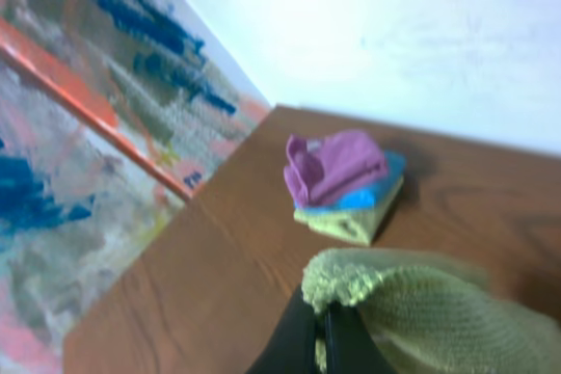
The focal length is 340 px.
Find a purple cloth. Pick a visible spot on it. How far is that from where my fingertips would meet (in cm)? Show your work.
Where the fingertips would meet: pixel (314, 309), depth ≈ 9.5 cm
Purple cloth: pixel (337, 162), depth ≈ 50.6 cm
Ahead = object depth - fingertip depth = 50.6 - 9.5 = 41.1 cm
Right of the fingertips ≈ 3.4 cm
Down from the fingertips ≈ -6.9 cm
Distance = √(ahead² + right² + down²) = √(41.1² + 3.4² + (-6.9)²) = 41.8 cm
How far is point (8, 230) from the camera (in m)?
0.903
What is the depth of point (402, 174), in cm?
52.4
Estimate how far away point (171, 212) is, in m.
1.143
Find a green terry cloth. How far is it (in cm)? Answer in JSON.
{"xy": [346, 224], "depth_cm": 51.1}
